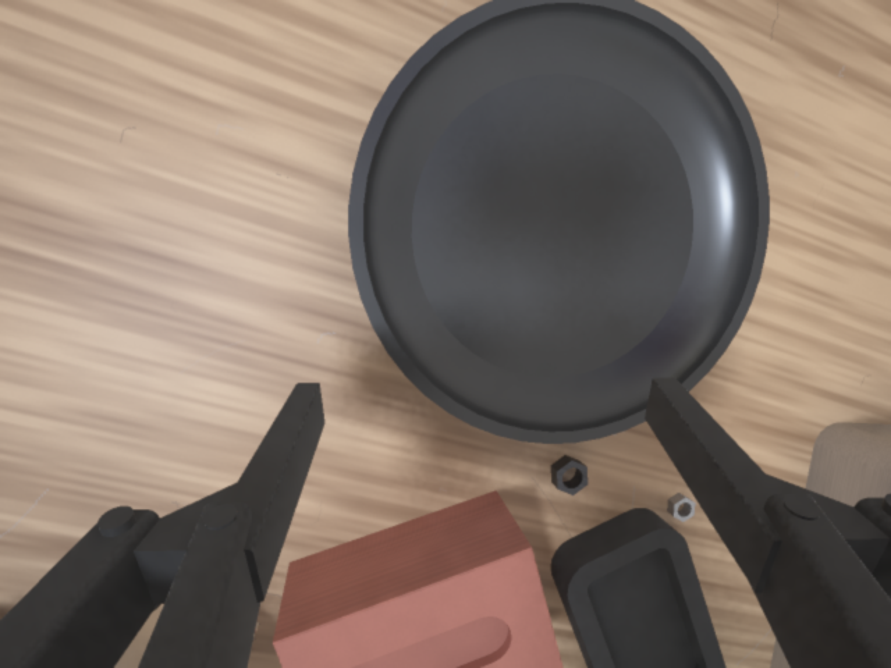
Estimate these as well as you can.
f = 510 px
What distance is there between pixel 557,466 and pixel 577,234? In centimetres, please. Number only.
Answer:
9.1
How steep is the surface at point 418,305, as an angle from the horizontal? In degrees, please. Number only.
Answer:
23
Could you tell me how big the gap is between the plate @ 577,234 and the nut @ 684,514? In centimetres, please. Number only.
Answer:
4.9
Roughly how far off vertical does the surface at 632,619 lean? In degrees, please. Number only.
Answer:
90
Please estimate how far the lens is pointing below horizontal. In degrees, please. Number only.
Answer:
77
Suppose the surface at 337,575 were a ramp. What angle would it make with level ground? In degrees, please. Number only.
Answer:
90
